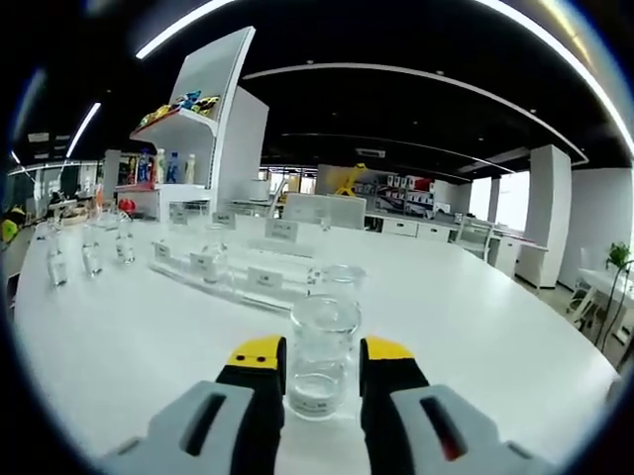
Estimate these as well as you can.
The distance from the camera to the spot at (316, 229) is 308 millimeters.
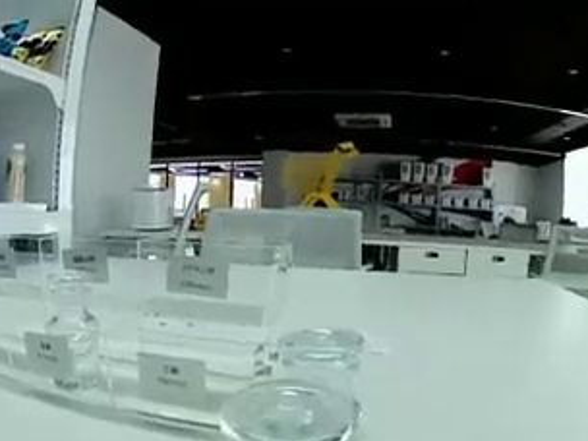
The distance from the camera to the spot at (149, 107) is 3609 millimeters.
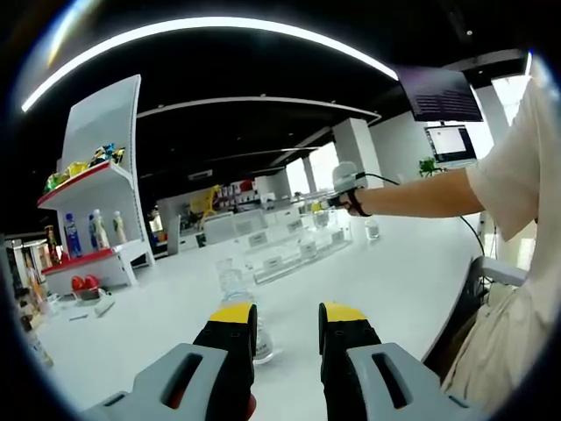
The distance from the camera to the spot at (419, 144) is 3667 millimeters.
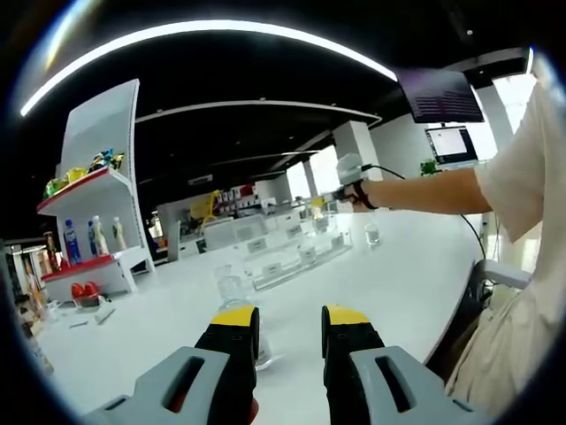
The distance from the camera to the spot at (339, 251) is 546 millimeters.
